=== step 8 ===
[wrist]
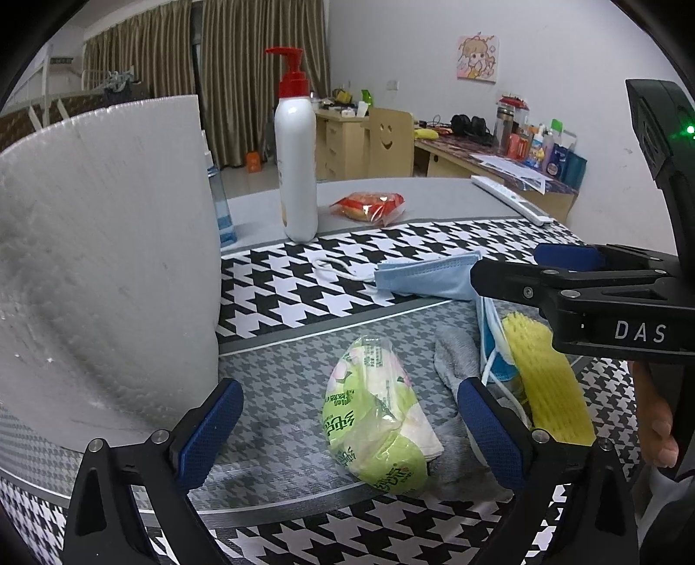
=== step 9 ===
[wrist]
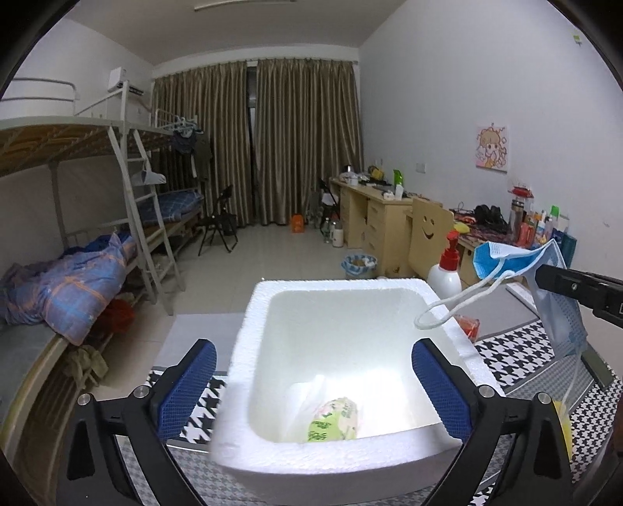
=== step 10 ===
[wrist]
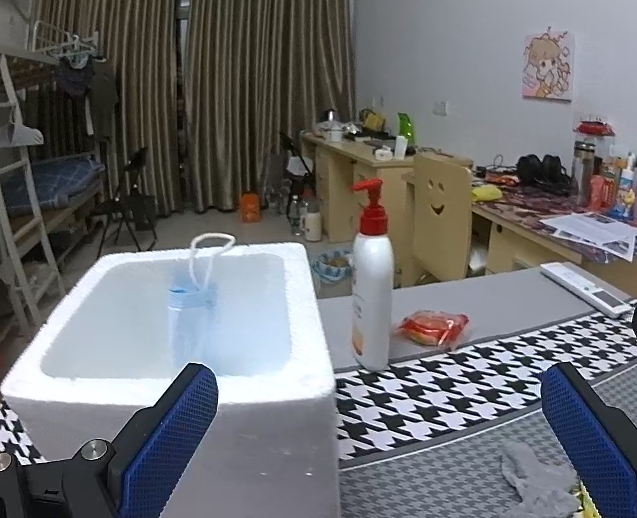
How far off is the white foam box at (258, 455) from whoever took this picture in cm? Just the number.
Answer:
16
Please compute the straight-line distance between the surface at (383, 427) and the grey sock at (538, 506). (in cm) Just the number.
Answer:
16
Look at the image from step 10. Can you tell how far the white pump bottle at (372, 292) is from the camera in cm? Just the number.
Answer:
37
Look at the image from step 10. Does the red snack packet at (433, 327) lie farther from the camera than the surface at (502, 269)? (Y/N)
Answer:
N
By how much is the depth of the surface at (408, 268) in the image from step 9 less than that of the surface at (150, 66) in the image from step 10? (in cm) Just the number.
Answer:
163
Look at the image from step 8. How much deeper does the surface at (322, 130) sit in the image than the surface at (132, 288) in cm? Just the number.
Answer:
186
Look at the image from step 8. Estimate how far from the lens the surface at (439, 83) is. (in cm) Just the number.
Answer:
117
